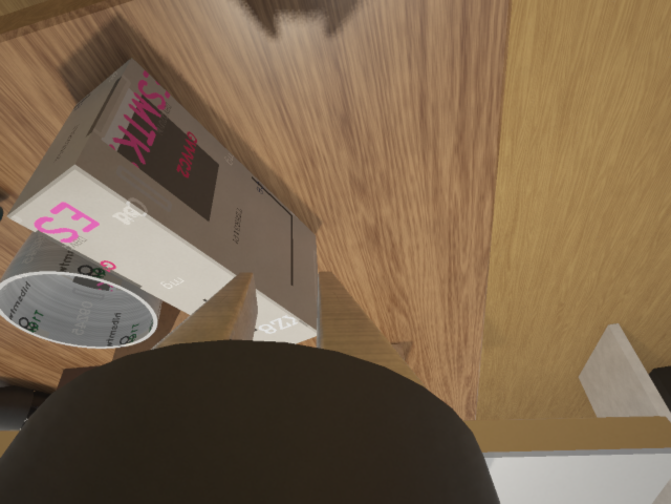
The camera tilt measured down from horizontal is 40 degrees.
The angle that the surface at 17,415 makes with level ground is 78 degrees.
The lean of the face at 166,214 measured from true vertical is 0 degrees.
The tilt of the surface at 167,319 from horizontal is 90 degrees.
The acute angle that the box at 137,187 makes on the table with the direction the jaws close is 58 degrees.
